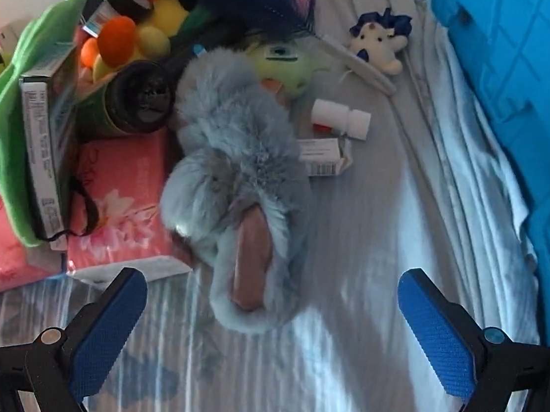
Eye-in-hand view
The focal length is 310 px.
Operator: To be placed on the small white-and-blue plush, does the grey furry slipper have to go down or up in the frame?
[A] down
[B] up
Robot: B
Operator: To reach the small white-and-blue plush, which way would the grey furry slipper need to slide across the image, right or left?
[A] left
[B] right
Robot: B
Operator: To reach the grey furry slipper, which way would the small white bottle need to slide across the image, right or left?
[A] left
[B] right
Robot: A
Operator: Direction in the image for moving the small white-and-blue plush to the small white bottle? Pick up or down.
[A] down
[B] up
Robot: A
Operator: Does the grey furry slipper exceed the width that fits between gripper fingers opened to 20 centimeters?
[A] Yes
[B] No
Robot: B
